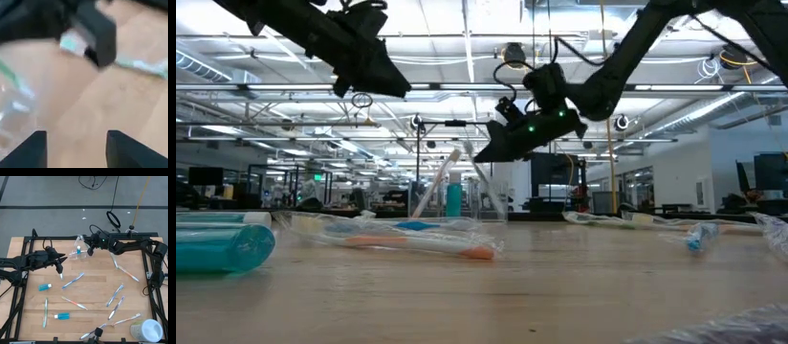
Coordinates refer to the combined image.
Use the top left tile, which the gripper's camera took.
Need the farther of the surface at (46, 29) and the surface at (25, 86) from the camera.
A. the surface at (25, 86)
B. the surface at (46, 29)
A.
What's the depth of the surface at (66, 76) in this frame?
A. 451 mm
B. 314 mm
A.
Could you figure out which of the surface at (92, 18) and the surface at (104, 107) is farther away?
A. the surface at (92, 18)
B. the surface at (104, 107)
B.
How far into the scene is the surface at (141, 114), counting from the camera?
A. 803 mm
B. 218 mm
C. 114 mm
D. 419 mm
D.
